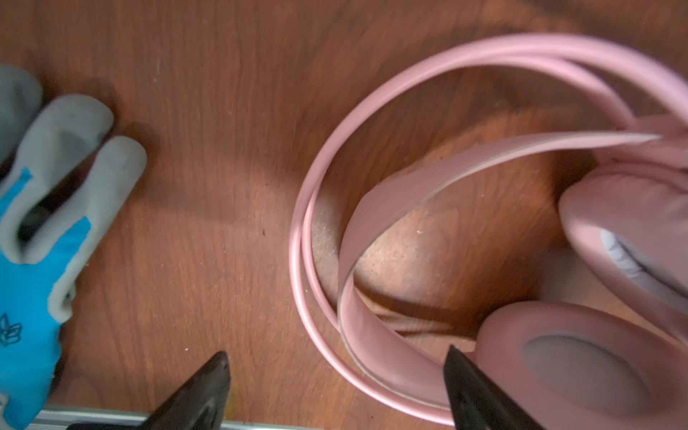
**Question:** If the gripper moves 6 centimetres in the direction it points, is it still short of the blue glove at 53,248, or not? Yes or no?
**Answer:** No.

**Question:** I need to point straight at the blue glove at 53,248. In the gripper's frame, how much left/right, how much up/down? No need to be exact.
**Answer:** It's 13 centimetres to the left and 3 centimetres up in the gripper's frame.

